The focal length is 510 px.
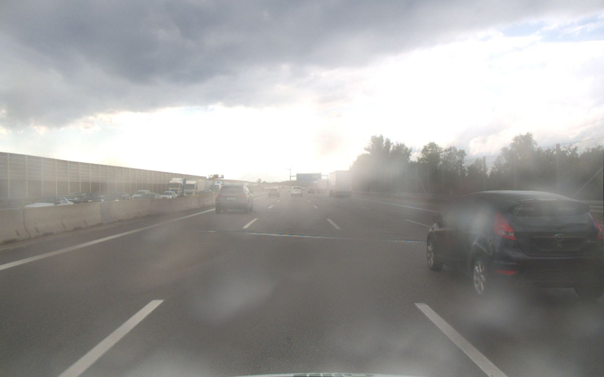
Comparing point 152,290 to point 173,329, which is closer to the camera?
point 173,329

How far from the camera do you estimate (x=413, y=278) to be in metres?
8.62

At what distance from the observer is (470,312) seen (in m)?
6.35

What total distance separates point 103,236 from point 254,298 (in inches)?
426

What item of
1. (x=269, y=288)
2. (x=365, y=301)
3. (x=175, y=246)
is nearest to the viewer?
(x=365, y=301)

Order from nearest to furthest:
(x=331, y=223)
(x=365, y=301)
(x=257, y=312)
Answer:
(x=257, y=312), (x=365, y=301), (x=331, y=223)

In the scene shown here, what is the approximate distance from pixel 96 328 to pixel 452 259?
5572 millimetres

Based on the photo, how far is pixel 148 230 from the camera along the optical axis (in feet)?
59.3

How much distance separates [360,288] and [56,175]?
74857 millimetres

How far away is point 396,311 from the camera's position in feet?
20.9

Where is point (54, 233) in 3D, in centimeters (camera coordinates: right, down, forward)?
(-749, 135, 1507)

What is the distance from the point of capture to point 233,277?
28.7ft

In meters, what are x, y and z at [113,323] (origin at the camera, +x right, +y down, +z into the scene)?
(-2.21, 1.51, 5.79)

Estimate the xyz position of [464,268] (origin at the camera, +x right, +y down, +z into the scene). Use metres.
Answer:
(2.42, 1.21, 7.77)

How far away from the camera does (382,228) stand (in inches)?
746

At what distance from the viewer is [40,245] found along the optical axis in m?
13.4

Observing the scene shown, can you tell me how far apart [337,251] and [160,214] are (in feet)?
56.0

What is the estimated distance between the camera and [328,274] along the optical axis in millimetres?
8974

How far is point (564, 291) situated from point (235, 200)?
2242 cm

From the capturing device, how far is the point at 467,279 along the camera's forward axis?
8100mm

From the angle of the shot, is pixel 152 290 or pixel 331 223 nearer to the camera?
pixel 152 290

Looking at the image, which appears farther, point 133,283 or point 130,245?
point 130,245

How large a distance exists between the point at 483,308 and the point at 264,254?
19.7 feet
